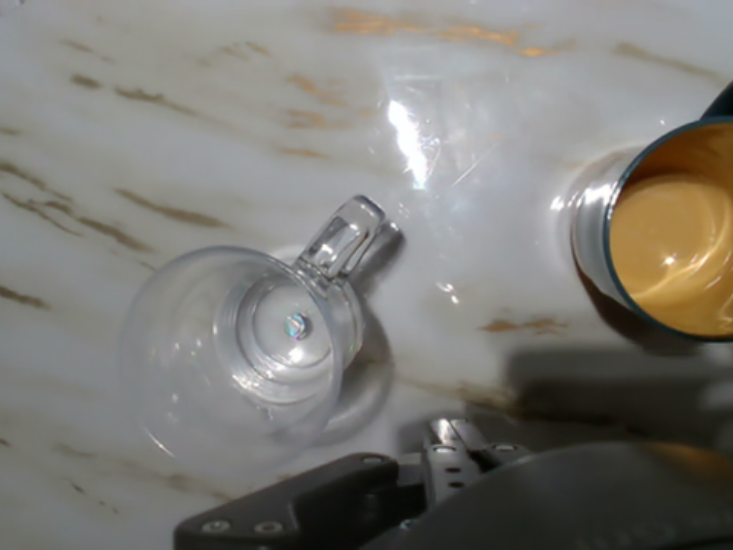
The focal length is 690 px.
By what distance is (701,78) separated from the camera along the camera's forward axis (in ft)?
1.17

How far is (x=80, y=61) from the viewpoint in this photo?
40.5 centimetres

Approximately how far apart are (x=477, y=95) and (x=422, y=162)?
0.149 feet

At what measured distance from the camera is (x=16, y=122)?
413 millimetres

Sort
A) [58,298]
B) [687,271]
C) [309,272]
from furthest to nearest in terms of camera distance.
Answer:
[58,298], [687,271], [309,272]

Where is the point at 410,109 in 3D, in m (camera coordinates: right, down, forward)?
(0.024, -0.091, 0.379)

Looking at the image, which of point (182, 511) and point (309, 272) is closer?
point (309, 272)

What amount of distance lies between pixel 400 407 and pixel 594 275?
134 millimetres

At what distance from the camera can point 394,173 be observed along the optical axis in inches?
15.07

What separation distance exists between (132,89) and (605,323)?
297mm

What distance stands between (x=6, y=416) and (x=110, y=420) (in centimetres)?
7.1

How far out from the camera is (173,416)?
0.31 meters

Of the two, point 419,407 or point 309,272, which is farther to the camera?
point 419,407

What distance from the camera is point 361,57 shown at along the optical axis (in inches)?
15.01

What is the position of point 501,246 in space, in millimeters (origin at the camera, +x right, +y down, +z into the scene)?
(73, -15, 377)

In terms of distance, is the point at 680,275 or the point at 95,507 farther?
the point at 95,507

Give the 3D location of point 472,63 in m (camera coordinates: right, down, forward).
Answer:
(0.056, -0.113, 0.373)

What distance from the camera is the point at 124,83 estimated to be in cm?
40.2

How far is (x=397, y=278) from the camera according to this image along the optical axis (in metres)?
0.39

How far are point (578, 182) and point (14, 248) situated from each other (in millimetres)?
333

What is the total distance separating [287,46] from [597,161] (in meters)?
0.18

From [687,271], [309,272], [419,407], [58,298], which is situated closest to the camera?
[309,272]

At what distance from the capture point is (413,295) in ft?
1.26
